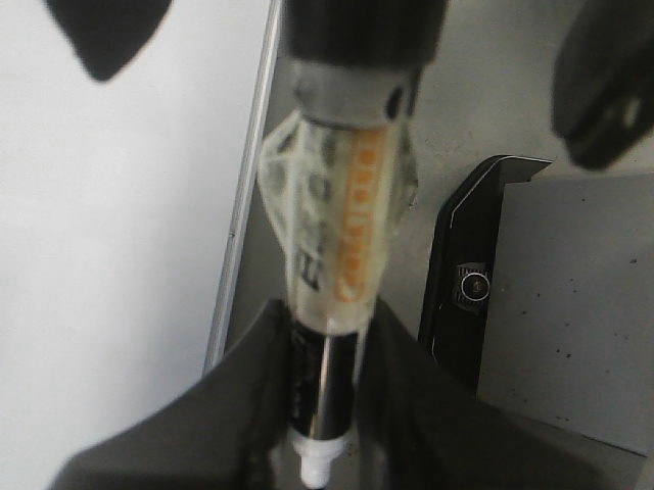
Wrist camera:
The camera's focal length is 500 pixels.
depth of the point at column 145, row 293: 36.1 centimetres
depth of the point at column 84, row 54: 6.5 centimetres
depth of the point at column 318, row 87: 6.9 centimetres
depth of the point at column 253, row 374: 8.6 centimetres
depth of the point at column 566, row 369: 62.6 centimetres
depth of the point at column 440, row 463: 6.2 centimetres
